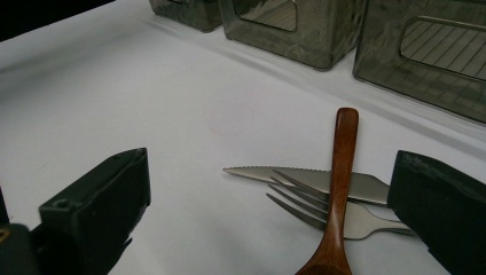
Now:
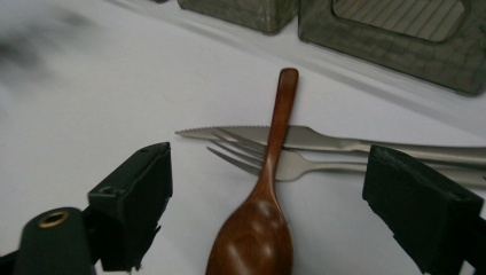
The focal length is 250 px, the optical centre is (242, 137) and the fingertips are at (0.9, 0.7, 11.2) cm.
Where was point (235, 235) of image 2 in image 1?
out of view
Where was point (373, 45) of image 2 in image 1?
[441, 88]
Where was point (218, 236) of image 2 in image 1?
out of view
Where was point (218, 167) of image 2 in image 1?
[271, 214]
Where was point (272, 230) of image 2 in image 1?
out of view
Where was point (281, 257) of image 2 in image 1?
out of view
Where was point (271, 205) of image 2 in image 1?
[341, 271]
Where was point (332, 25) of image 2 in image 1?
[393, 65]
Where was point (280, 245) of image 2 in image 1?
out of view
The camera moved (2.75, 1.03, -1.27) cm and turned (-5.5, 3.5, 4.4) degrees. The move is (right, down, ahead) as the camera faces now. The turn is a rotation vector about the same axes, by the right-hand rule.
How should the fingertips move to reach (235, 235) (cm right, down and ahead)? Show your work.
Match in image 1: out of view, so can't triangulate
Depth ≈ 12.8 cm
Right of the camera = (x − centre x) × depth ÷ focal length = (235 − 242) × 12.8 ÷ 250 = -0.4 cm
Down from the camera = (y − centre y) × depth ÷ focal length = (235 − 137) × 12.8 ÷ 250 = 5.0 cm
Offset = (right, down, depth) − fingertips = (-0.4, 5.0, 12.8) − (0.9, 0.7, 11.2) = (-1.3, 4.3, 1.6) cm
If I closed now, would that point be between the fingertips? no
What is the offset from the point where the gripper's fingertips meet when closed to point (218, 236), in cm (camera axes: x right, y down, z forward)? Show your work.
Match in image 1: out of view, so can't triangulate
Depth ≈ 13.2 cm
Right of the camera = (x − centre x) × depth ÷ focal length = (218 − 242) × 13.2 ÷ 250 = -1.3 cm
Down from the camera = (y − centre y) × depth ÷ focal length = (236 − 137) × 13.2 ÷ 250 = 5.2 cm
Offset = (right, down, depth) − fingertips = (-1.3, 5.2, 13.2) − (0.9, 0.7, 11.2) = (-2.2, 4.5, 2.0) cm
If I closed now, would that point be between the fingertips? no
